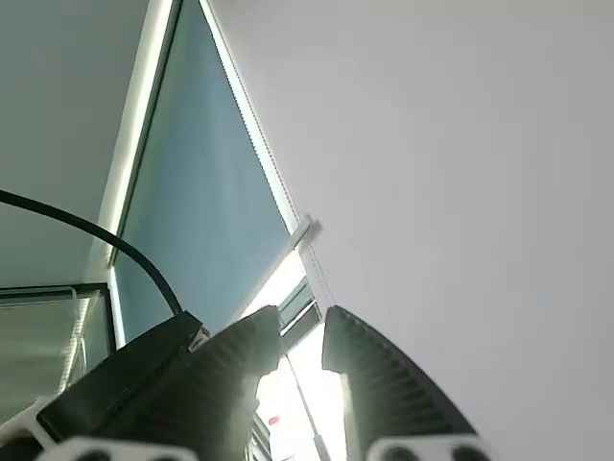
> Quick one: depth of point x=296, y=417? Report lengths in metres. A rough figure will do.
1.19 metres
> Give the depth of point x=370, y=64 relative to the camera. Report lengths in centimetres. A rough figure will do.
85 centimetres
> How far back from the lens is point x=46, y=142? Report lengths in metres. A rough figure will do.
2.70 metres
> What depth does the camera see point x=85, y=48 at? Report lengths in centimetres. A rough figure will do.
228 centimetres
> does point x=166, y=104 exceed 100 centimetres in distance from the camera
yes
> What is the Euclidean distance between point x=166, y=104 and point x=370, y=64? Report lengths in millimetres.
1850 millimetres
